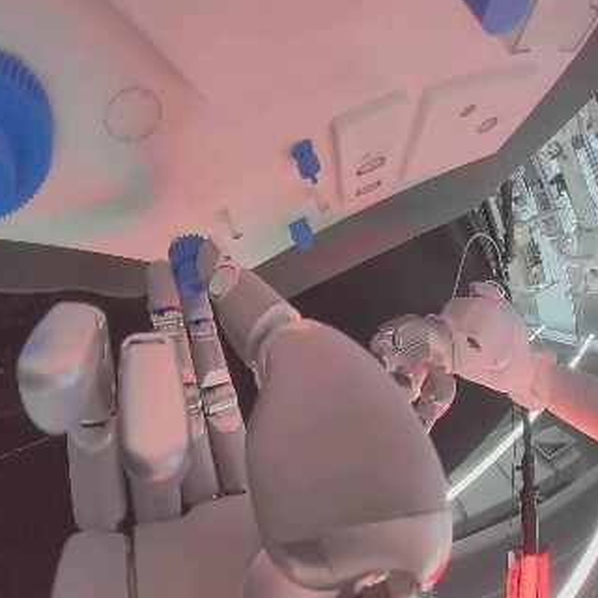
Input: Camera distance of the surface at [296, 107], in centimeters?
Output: 11.9 centimeters
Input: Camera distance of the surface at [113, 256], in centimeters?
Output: 15.1 centimeters
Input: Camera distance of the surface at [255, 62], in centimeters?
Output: 8.3 centimeters
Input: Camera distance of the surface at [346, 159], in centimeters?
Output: 17.1 centimeters
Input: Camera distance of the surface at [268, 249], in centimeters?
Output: 30.2 centimeters
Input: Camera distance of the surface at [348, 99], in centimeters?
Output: 12.7 centimeters
